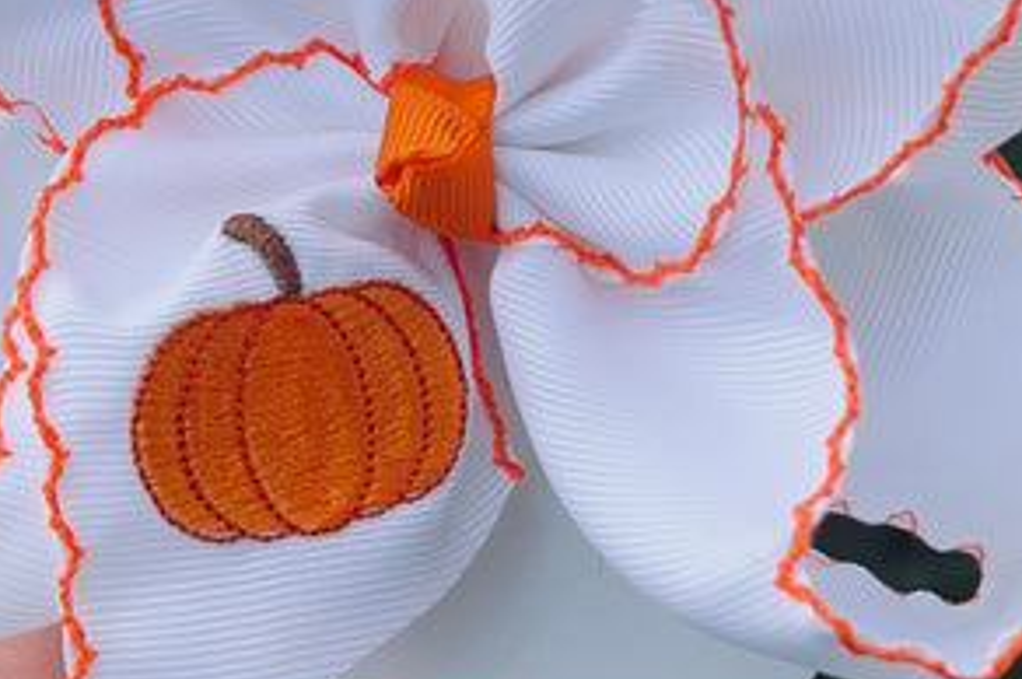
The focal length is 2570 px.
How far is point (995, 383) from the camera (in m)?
0.262
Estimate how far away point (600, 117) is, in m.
0.255
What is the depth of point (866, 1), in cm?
24.6
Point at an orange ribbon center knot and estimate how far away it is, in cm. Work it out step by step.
Location: (439, 152)
Edge pixels: (428, 68), (453, 236)
Size in the image = √((453 - 428)² + (236 - 68)²) = 170 px
Actual size ≈ 1.7 cm
Distance from the camera = focal length · actual size / size in the image = 2570 · 1.7 / 170 = 25.7 cm
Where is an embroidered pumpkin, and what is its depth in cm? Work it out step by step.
Location: (299, 407)
Edge pixels: (134, 453), (460, 362)
Size in the image = √((460 - 134)² + (453 - 362)²) = 338 px
Actual size ≈ 3.4 cm
Distance from the camera = focal length · actual size / size in the image = 2570 · 3.4 / 338 = 25.9 cm
